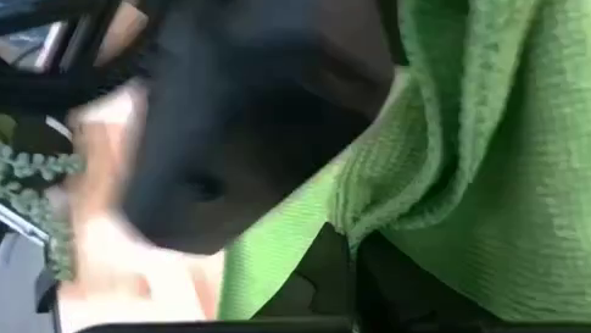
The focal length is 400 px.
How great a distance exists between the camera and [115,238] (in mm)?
326

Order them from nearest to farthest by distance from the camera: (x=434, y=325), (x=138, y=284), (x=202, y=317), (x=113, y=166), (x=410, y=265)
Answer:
(x=434, y=325) < (x=410, y=265) < (x=202, y=317) < (x=138, y=284) < (x=113, y=166)

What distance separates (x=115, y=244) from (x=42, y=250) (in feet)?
0.556

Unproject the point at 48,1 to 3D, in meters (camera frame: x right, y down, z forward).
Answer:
(-0.229, -0.153, 0.381)

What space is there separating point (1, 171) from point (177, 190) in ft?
1.297

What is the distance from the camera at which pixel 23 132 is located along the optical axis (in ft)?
1.238

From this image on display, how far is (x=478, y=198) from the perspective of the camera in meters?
0.109

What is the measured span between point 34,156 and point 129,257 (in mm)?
154

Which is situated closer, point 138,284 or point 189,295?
point 189,295

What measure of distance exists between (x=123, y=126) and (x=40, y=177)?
0.104 m

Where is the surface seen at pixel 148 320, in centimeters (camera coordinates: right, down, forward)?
(-9.9, 10.4, 27.2)

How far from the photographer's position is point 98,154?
38.1 centimetres

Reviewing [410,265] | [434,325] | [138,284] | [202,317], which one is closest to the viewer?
[434,325]

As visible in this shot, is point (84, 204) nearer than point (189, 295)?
No

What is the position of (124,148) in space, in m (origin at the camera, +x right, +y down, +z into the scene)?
(-0.143, -0.015, 0.343)

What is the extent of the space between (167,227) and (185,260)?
7.92 inches

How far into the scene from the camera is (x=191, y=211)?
0.062m

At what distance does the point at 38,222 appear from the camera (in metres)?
0.402

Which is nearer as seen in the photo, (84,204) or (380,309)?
(380,309)

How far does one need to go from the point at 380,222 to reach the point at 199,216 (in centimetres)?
5.3

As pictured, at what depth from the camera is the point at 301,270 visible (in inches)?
3.00

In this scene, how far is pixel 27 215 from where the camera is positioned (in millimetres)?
424

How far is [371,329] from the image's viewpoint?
0.268 ft
